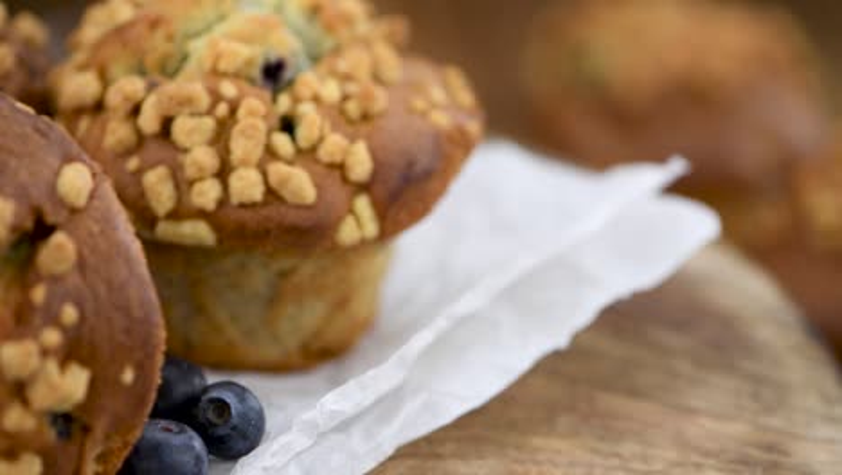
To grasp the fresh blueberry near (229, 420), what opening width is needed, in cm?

1.4

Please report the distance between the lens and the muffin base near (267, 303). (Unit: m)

0.381

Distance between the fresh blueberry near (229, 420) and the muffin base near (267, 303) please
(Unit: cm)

4.4

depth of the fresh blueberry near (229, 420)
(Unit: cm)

34.1

